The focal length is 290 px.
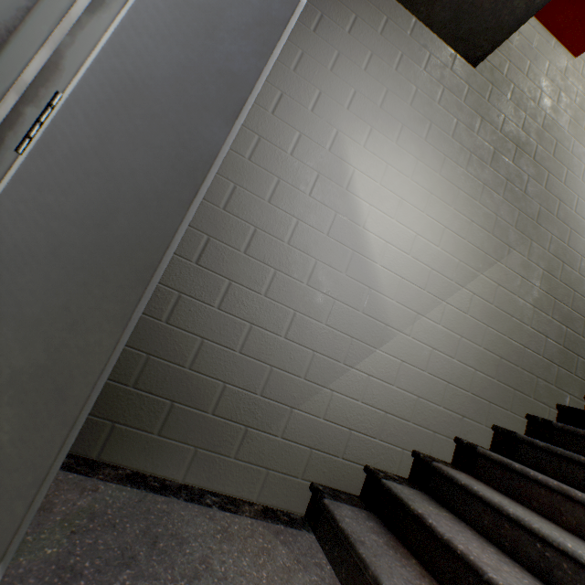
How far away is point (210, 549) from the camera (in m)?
1.08

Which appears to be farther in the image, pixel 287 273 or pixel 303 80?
pixel 303 80

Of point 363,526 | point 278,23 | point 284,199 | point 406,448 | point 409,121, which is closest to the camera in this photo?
point 278,23

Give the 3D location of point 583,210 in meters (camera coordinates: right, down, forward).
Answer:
(2.58, -0.73, 2.60)

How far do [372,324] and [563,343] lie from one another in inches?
70.9

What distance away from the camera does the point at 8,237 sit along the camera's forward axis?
0.63m

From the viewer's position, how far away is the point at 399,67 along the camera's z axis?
206 cm

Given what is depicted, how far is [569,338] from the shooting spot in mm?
2402

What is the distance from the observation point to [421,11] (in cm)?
210

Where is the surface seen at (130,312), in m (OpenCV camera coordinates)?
(-0.36, 0.04, 0.65)

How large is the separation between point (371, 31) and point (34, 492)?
2815mm

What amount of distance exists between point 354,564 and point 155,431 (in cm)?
103

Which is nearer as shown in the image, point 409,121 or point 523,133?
point 409,121

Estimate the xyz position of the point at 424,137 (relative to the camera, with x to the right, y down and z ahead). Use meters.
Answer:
(0.94, -1.10, 2.08)

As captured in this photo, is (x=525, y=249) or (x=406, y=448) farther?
(x=525, y=249)

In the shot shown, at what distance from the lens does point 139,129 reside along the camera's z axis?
715mm

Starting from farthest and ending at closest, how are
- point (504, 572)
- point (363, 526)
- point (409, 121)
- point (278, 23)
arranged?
point (409, 121)
point (363, 526)
point (504, 572)
point (278, 23)

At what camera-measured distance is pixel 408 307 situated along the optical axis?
75.8 inches

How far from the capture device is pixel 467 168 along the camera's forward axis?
219 cm

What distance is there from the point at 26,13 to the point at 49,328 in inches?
28.6

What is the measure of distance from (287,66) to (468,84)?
4.89ft

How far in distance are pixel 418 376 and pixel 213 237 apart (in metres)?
1.54

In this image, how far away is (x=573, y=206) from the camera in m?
2.56
